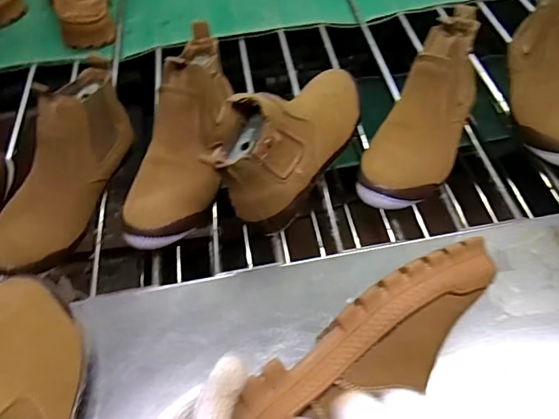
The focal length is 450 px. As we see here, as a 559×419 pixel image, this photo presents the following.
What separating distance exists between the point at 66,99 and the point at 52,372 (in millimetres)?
289

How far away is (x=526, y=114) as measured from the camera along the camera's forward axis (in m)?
0.576

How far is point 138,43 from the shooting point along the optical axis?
80.7 cm

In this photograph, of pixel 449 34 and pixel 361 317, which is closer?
pixel 361 317

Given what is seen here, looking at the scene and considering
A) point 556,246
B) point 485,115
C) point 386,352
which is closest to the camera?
point 386,352

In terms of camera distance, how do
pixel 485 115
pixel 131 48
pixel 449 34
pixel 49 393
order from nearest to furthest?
pixel 49 393 < pixel 449 34 < pixel 131 48 < pixel 485 115

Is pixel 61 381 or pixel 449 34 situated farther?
pixel 449 34

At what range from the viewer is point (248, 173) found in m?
0.472

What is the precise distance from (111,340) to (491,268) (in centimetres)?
35.1

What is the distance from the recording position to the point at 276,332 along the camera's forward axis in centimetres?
42.7

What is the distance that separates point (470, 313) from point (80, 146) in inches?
17.91

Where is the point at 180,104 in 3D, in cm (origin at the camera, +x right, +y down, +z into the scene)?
(-11.3, -11.9, 52.3)

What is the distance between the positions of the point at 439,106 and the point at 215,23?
0.467 metres

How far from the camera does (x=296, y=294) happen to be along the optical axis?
0.453m

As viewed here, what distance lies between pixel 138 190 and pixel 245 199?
128 millimetres

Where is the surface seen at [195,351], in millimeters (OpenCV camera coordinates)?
(-79, 134, 420)

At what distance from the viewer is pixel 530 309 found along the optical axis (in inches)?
16.55

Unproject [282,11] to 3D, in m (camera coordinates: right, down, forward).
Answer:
(0.005, -0.348, 0.819)

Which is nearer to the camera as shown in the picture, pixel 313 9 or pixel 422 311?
pixel 422 311

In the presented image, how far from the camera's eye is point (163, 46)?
788 millimetres

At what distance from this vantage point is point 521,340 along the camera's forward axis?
402 mm

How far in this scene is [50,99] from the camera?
1.636ft

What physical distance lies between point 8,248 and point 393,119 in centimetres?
45.5
